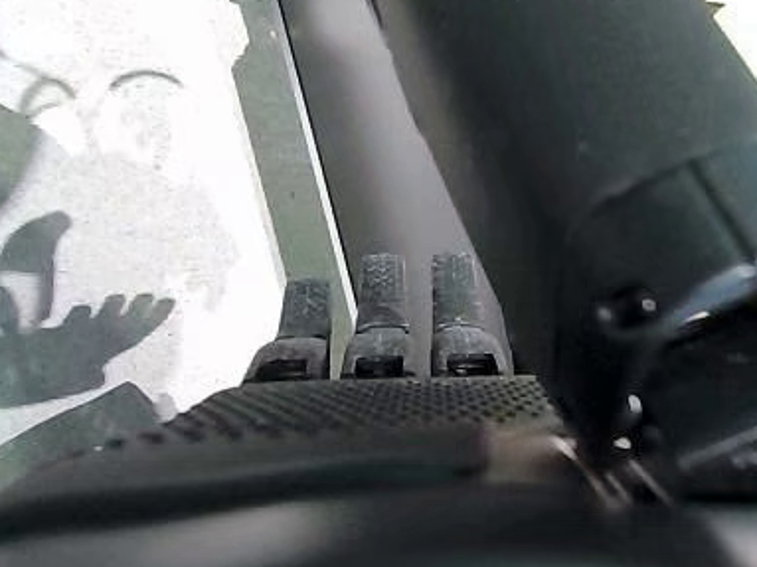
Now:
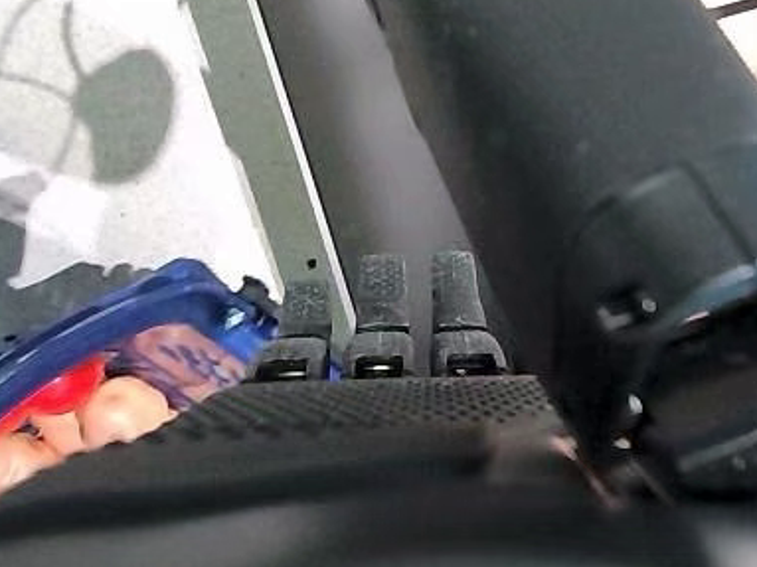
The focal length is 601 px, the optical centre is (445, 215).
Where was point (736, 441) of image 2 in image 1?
on the gripper
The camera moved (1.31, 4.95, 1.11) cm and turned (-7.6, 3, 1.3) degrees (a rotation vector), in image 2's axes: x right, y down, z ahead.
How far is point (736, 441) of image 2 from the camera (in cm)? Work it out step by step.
Same point in image 1: it moves with the camera, so can't triangulate
Depth ≈ 5.8 cm
